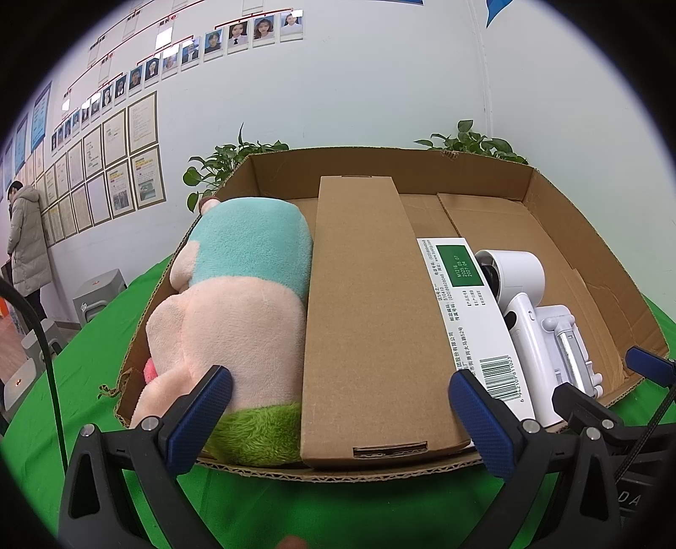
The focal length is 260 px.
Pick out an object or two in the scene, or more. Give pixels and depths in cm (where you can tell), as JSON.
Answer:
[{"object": "white folding stand", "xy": [566, 351]}, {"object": "shallow cardboard tray", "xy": [380, 169], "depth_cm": 32.2}, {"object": "long brown carton", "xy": [368, 317], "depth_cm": 14.0}, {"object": "pale coat", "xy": [25, 237]}, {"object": "white hand-held fan", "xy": [516, 287], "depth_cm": 17.0}, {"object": "plush toy", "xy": [237, 296], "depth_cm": 12.1}]

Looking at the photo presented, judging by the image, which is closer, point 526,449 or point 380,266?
point 526,449

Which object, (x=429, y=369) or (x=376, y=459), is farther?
(x=429, y=369)

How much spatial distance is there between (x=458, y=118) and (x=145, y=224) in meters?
1.696

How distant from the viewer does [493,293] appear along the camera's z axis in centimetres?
18.6

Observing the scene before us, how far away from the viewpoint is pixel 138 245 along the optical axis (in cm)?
118.9

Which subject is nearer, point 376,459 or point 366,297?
point 376,459

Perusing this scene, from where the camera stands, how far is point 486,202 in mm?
334

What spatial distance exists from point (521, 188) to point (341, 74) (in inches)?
37.24

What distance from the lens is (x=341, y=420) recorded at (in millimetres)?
102

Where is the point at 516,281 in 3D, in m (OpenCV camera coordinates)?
(0.139, -0.008, 0.170)

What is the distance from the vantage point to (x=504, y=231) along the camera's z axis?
11.46 inches

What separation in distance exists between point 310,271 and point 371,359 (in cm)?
7.4

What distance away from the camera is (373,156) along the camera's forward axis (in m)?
0.308

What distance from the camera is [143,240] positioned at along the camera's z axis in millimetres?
1175

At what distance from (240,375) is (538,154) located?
3.401ft

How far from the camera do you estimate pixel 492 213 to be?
1.038 ft

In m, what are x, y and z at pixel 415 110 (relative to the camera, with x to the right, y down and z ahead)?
(0.327, -0.786, 0.888)
